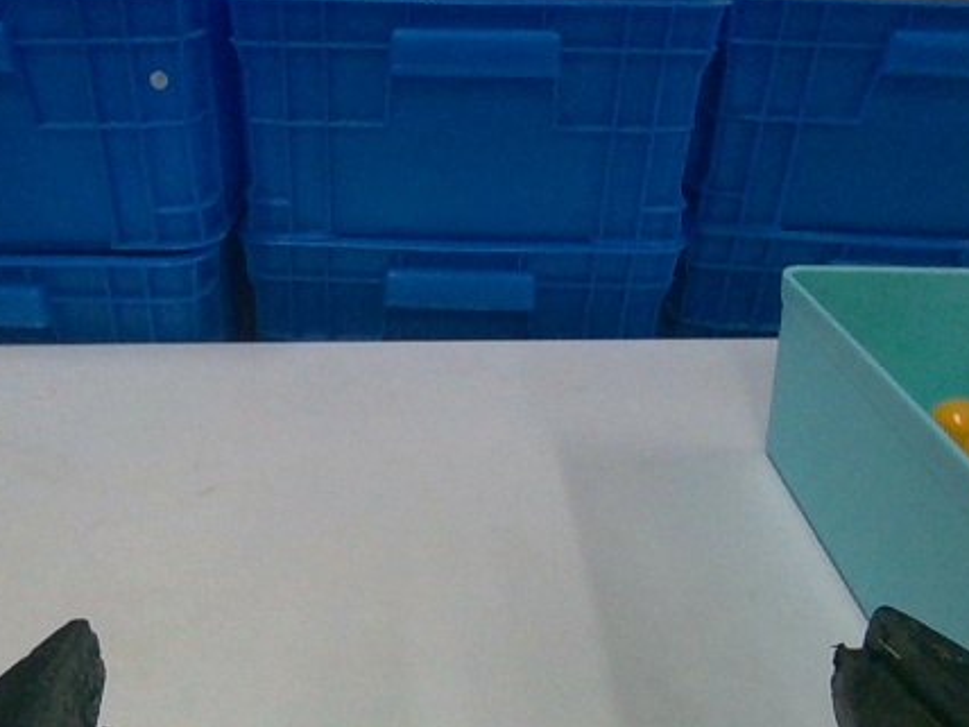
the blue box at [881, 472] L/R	right
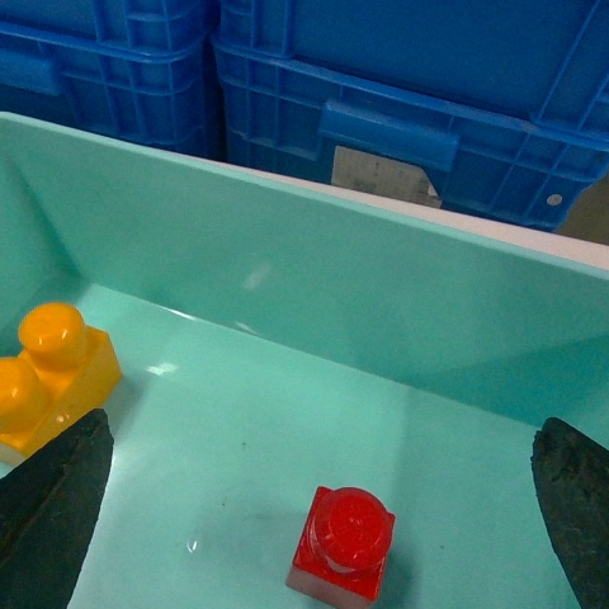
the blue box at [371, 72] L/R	right
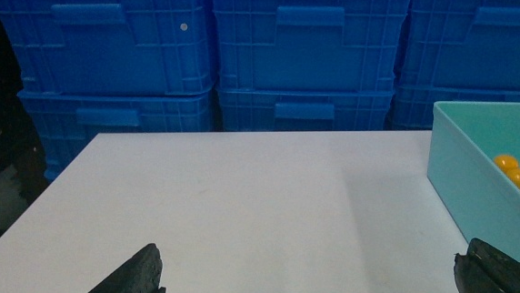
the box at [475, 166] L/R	right
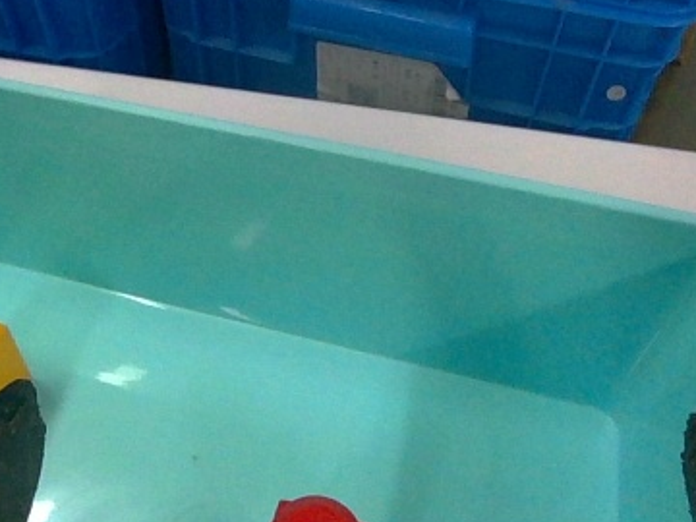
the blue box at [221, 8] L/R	left
